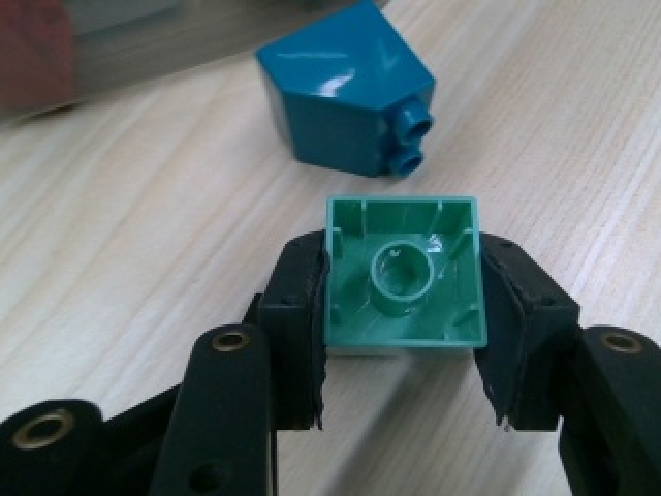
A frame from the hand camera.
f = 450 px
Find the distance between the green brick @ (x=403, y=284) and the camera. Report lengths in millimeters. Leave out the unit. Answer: 90
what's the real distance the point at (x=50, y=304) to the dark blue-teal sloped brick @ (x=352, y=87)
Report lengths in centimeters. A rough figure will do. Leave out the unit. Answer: 9
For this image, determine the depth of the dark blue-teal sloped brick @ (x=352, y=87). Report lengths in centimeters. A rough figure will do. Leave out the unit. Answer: 10
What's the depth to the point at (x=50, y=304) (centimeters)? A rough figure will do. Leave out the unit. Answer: 12
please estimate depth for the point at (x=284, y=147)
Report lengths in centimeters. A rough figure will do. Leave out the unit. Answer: 13
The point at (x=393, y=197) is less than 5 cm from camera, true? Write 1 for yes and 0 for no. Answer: 0
